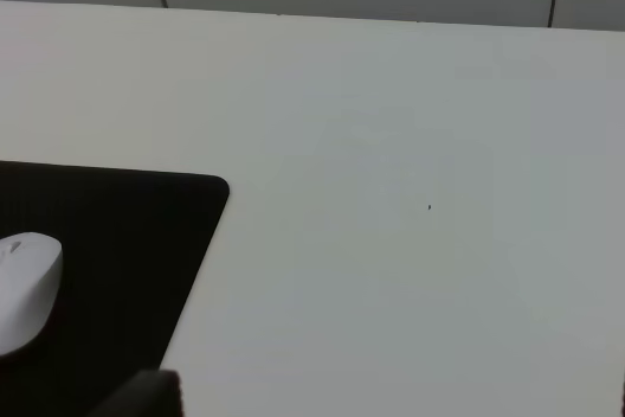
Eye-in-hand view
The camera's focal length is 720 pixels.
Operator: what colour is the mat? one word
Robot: Black
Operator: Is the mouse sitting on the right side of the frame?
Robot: No, it's at the left edge of the frame.
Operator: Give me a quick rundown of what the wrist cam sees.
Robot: A pale tabletop takes up most of the view, with a black mat on the left and a white computer mouse resting on it, cut off by the left edge. There's a tiny dark speck on the otherwise bare right side. A dark, blurry shape pokes in at the bottom left, probably part of the gripper.
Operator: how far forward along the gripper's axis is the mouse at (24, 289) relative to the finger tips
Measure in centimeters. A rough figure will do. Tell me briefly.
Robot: Approx. 29 centimetres.
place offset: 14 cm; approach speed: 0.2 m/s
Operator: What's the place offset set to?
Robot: 14 cm
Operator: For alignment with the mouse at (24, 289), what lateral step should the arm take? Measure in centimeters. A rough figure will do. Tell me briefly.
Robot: 21 centimetres to the left, more or less.
